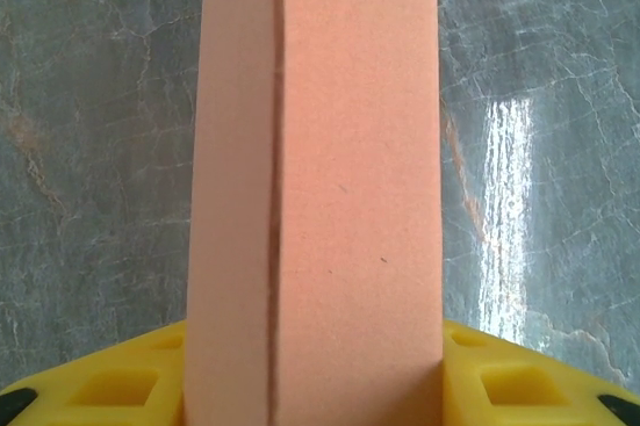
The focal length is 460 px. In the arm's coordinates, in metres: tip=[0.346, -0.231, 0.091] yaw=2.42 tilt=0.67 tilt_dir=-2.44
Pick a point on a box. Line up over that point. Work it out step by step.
Box: pixel (313, 160)
Going straight down, the gripper lands at: (312, 341)
Offset right in the picture ≈ -0.003 m
Offset up in the picture ≈ 0.028 m
Picture right, in the arm's axes = (cos(yaw), sin(yaw)) = (cos(2.42), sin(2.42)) = (-0.751, 0.661)
Picture up, in the arm's axes = (-sin(yaw), cos(yaw)) = (-0.661, -0.751)
Move = offset right · picture right + offset up · picture up = -0.003 · (-0.751, 0.661) + 0.028 · (-0.661, -0.751) = (-0.016, -0.023) m
Target = tip + move = (0.346, -0.231) + (-0.016, -0.023) = (0.330, -0.254) m
Distance to move = √((-0.016)² + (-0.023)²) = 0.028 m
Lined up to begin with (within 0.02 m)? 0.028 ≥ 0.02, so no
